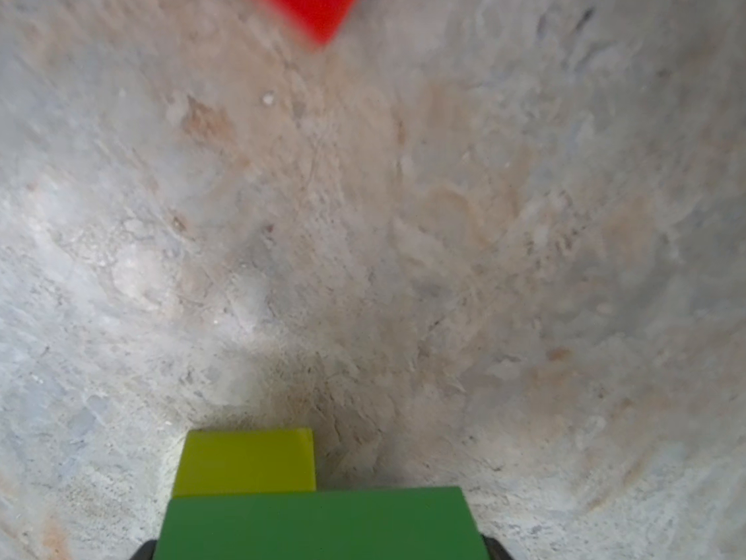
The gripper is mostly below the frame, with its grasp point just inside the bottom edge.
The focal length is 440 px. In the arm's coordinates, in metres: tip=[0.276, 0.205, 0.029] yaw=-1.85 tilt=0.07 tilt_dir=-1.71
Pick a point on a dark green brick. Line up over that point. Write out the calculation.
Dark green brick: pixel (318, 544)
Spot straight below the gripper: (313, 559)
Offset right in the image ≈ 0.000 m
Offset up in the image ≈ 0.016 m
Image right, in the arm's axes = (cos(yaw), sin(yaw)) = (cos(-1.85), sin(-1.85)) = (-0.276, -0.961)
Image up, in the arm's axes = (-sin(yaw), cos(yaw)) = (0.961, -0.276)
Move = offset right × image right + offset up × image up = 0.000 × (-0.276, -0.961) + 0.016 × (0.961, -0.276) = (0.015, -0.004) m
Goal = tip + move = (0.276, 0.205) + (0.015, -0.004) = (0.291, 0.201) m
Distance to move = √(0.015² + (-0.004)²) = 0.016 m
Lined up to begin with (within 0.02 m)? 0.016 < 0.02, so yes
